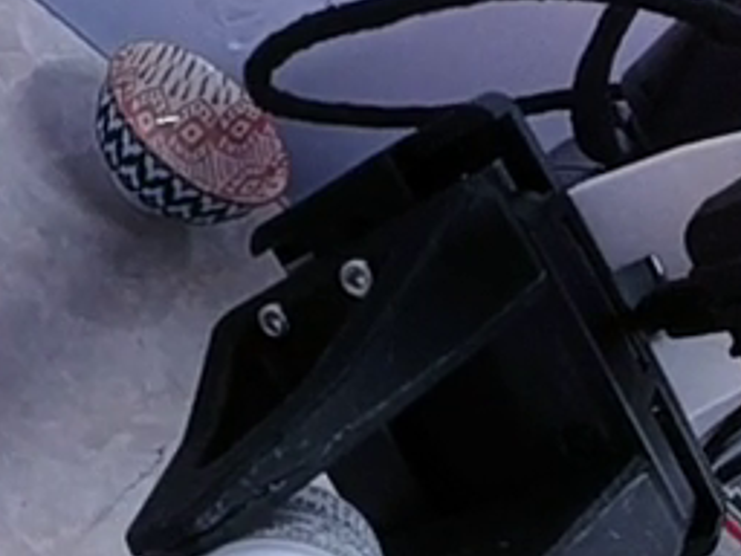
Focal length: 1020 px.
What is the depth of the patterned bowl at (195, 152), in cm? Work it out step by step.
Real span ≈ 10.6 cm
Edge pixels: (107, 63), (250, 207)
Apparent span = √((250 - 107)² + (207 - 63)²) = 203 px
Depth = focal length · real span / apparent span = 1020 · 10.6 / 203 = 53.3 cm
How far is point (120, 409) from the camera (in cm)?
45.0
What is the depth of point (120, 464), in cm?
42.9
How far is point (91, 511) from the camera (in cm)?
40.3
